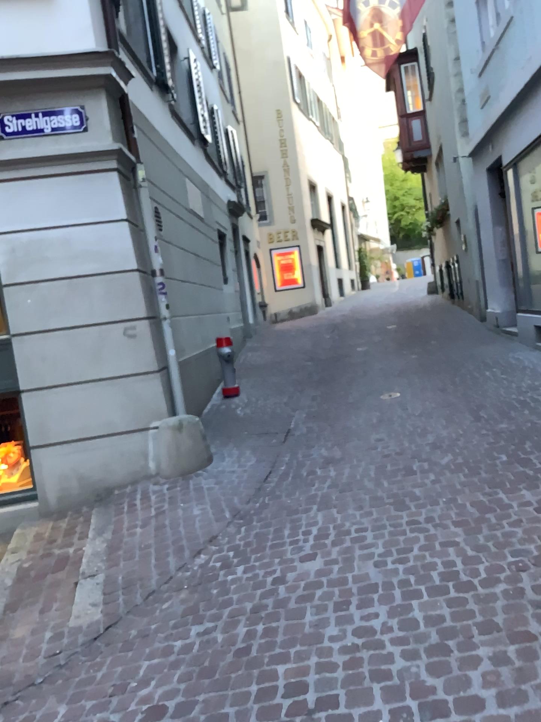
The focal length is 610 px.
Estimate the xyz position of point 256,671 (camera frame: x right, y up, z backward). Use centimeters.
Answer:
(-5, -122, -234)

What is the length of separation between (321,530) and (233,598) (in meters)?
0.72

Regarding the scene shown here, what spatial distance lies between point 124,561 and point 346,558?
1435 mm

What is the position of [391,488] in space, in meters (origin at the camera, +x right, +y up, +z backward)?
(0.78, -0.86, -3.87)

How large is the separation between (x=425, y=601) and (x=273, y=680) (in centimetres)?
73

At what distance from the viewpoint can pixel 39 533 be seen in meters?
4.58

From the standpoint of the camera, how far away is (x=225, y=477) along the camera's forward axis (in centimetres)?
480

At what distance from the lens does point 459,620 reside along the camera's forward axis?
2359 mm

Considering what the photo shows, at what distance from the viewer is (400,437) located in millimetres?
4840

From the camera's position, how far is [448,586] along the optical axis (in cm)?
262

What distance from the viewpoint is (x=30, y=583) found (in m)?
3.77

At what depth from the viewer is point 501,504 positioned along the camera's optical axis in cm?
328

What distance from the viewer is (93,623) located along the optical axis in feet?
10.2

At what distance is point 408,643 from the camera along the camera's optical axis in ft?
7.51

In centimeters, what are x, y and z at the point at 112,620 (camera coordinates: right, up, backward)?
(-80, -136, -309)
